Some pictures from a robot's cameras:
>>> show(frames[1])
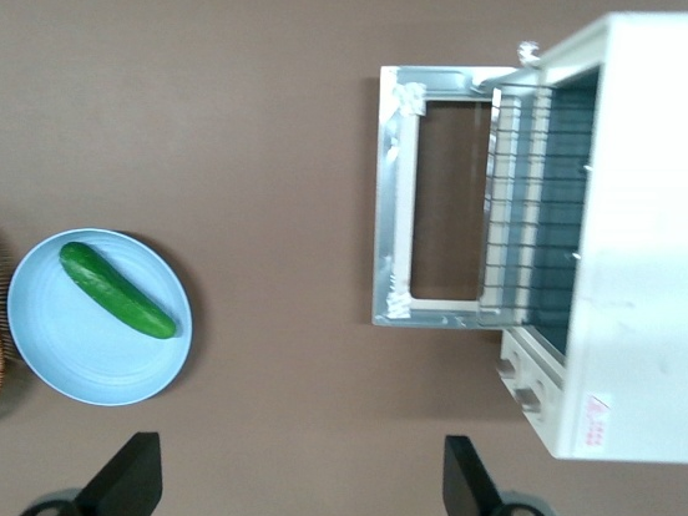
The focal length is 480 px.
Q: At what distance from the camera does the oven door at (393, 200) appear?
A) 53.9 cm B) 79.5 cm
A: A)
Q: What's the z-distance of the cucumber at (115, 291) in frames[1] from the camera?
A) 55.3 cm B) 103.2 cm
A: A)
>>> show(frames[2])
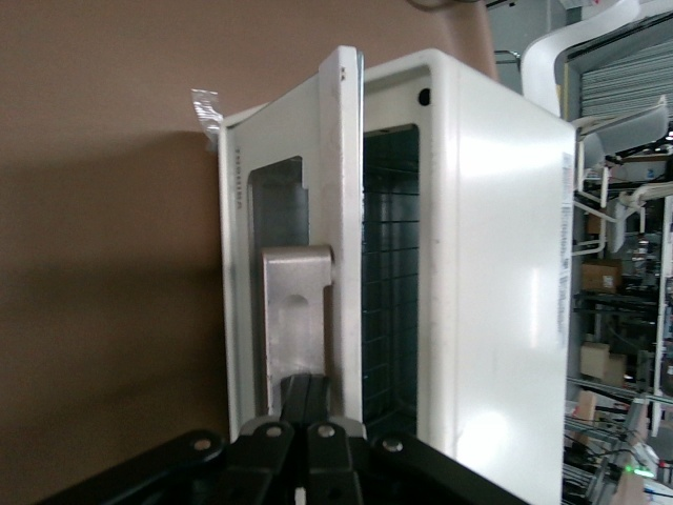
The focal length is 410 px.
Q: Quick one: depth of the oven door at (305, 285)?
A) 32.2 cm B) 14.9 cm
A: B)
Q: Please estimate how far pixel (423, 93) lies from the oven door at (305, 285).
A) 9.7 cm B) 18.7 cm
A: A)
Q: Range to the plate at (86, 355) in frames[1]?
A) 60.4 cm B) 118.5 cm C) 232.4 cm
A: A)
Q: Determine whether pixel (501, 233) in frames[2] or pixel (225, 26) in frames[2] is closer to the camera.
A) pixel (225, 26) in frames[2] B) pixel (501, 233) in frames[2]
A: B)
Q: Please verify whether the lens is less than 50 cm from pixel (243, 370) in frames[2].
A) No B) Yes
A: B)
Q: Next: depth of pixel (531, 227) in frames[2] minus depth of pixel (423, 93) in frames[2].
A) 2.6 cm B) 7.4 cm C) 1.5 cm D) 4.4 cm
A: B)
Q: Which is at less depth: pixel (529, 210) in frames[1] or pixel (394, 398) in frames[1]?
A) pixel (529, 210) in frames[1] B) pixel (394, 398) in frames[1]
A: A)
